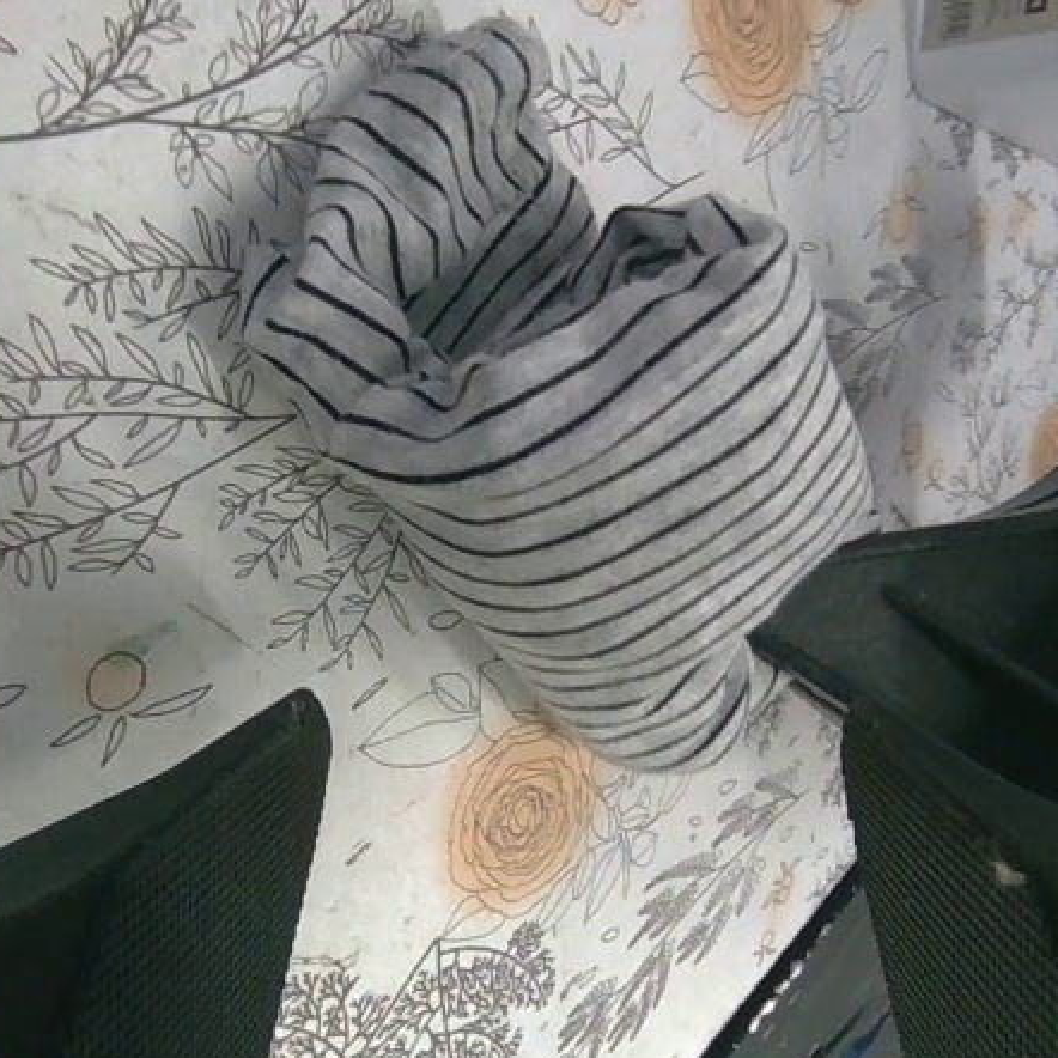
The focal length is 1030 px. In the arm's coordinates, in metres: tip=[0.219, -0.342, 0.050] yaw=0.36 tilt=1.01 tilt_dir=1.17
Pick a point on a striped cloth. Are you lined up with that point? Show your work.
Striped cloth: at (551, 372)
Where the gripper would land if it went straight down: (409, 658)
Error right in the picture ~ -0.010 m, ignoring height (the point only appears right of the landing spot because of the viewpoint)
Error up in the picture ~ 0.049 m
Picture right, in the arm's axes = (cos(yaw), sin(yaw)) = (cos(0.36), sin(0.36)) = (0.936, 0.352)
Picture up, in the arm's axes = (-sin(yaw), cos(yaw)) = (-0.352, 0.936)
Move = error right * picture right + error up * picture up = -0.010 * (0.936, 0.352) + 0.049 * (-0.352, 0.936) = (-0.027, 0.042) m
Target = tip + move = (0.219, -0.342) + (-0.027, 0.042) = (0.192, -0.300) m
Distance to move = sqrt((-0.027)**2 + 0.042**2) = 0.050 m
Lined up (within 0.02 m)? 0.050 >= 0.02, so no
